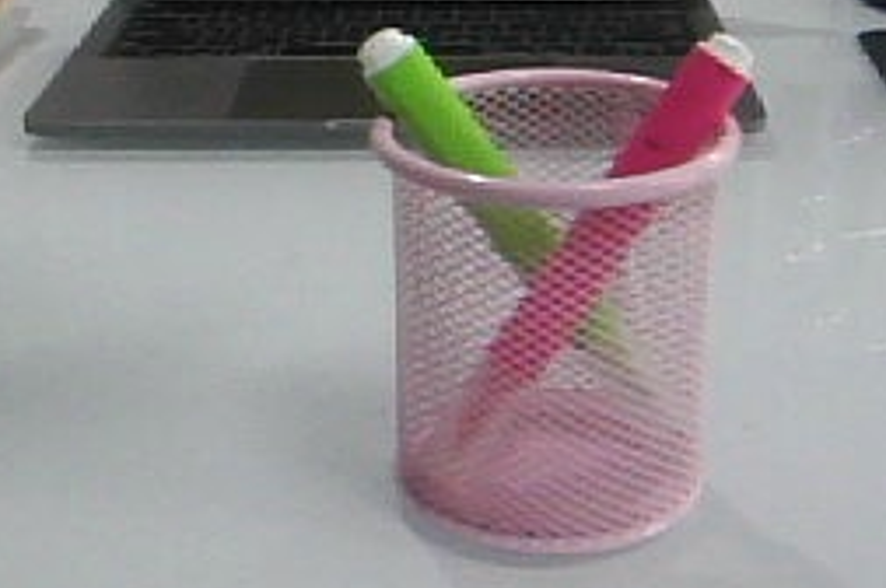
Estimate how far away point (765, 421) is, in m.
0.492
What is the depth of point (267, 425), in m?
0.496
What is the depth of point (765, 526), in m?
0.440
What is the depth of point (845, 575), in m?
0.419
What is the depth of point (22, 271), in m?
0.593
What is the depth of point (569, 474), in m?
0.412
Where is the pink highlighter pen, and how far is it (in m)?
(667, 131), 0.414 m
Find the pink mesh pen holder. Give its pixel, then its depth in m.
(558, 344), 0.401 m
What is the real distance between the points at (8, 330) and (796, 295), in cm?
25.7
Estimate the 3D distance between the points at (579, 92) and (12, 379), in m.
0.195
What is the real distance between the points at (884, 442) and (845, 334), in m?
0.072
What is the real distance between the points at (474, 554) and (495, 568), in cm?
0.7
